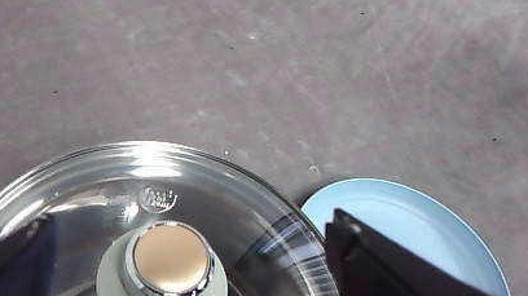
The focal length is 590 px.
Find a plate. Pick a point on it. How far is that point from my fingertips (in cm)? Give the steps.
Where the fingertips would meet: pixel (192, 230), depth: about 13.3 cm
Plate: pixel (395, 208), depth: about 58.6 cm
Ahead = object depth - fingertip depth = 58.6 - 13.3 = 45.3 cm
Right of the fingertips: about 20.1 cm
Down from the fingertips: about 6.9 cm
Total distance = sqrt(ahead^2 + right^2 + down^2) = sqrt(45.3^2 + 20.1^2 + 6.9^2) = 50.0 cm
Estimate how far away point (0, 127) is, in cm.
57.0
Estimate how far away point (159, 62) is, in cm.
68.1
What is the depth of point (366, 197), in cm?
58.6
